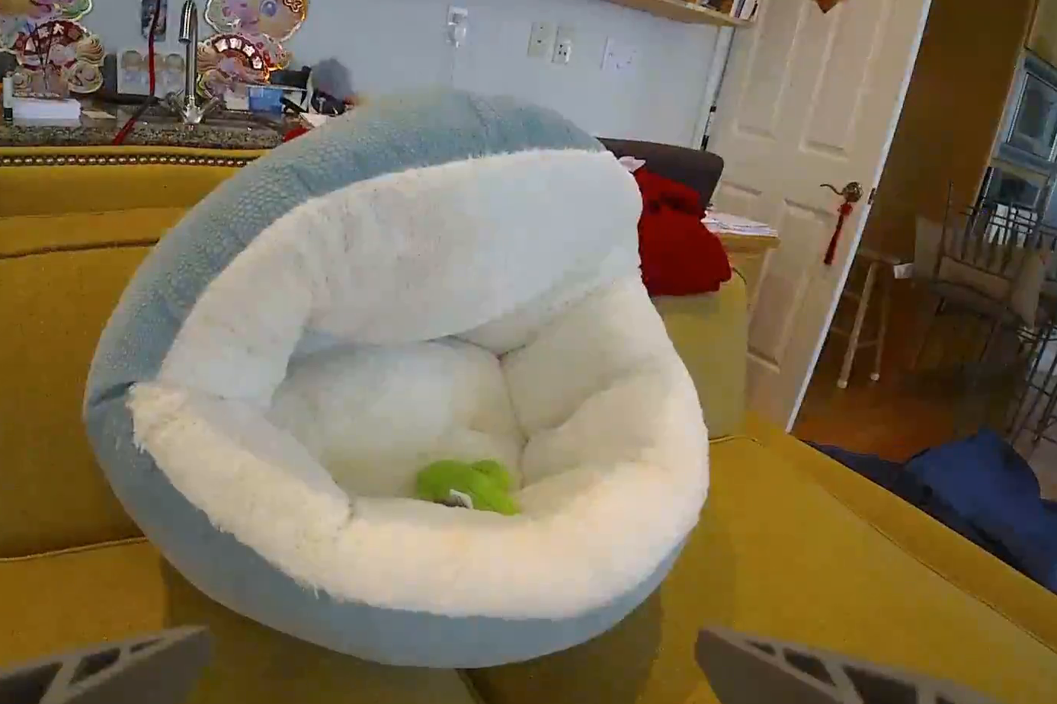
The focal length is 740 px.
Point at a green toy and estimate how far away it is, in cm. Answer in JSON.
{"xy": [463, 484], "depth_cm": 52.8}
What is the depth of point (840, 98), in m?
2.370
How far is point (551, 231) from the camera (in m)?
0.540
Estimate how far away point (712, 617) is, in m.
0.604
